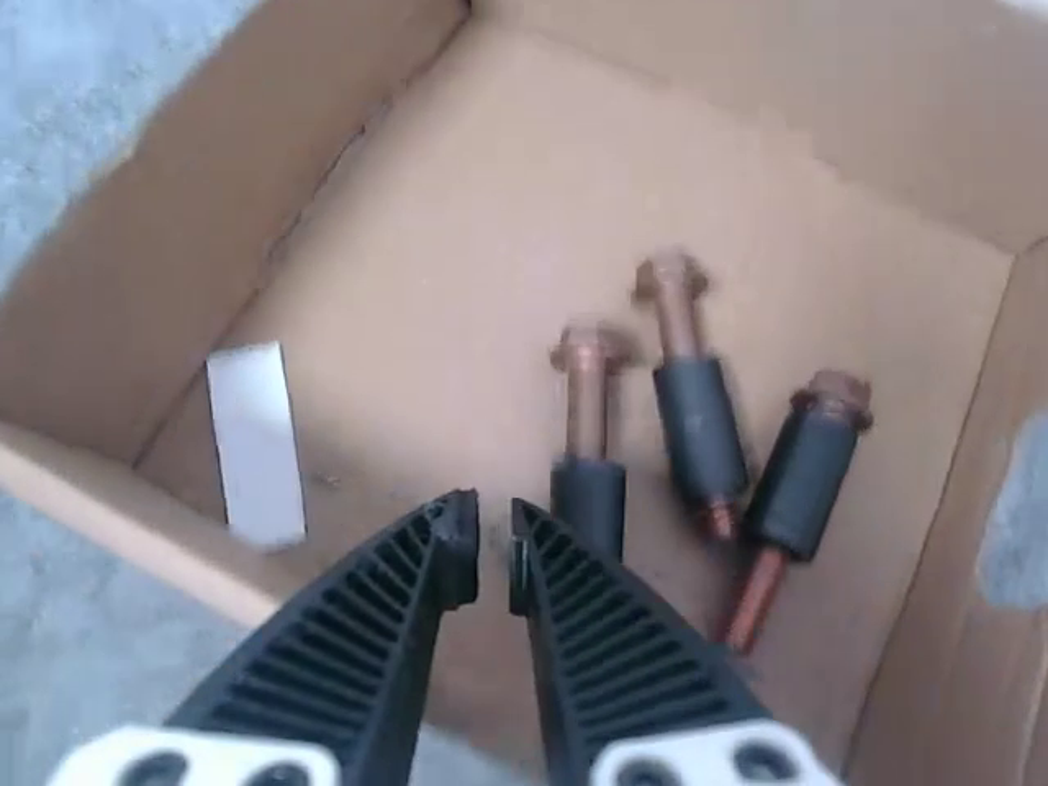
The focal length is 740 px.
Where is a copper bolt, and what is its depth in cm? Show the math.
Location: (591, 351)
Edge pixels: (566, 445), (600, 323)
Size in the image = sqrt((600 - 566)^2 + (445 - 323)^2) = 127 px
Physical size: about 3.4 cm
Depth = focal length * physical size / size in the image = 740 * 3.4 / 127 = 19.8 cm
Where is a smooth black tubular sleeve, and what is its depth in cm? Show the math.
Location: (700, 429)
Edge pixels: (685, 360), (715, 500)
Size in the image = sqrt((715 - 685)^2 + (500 - 360)^2) = 143 px
Physical size: about 3.5 cm
Depth = focal length * physical size / size in the image = 740 * 3.5 / 143 = 18.1 cm
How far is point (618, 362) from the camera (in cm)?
19.6
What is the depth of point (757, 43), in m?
0.200
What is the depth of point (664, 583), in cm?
18.2
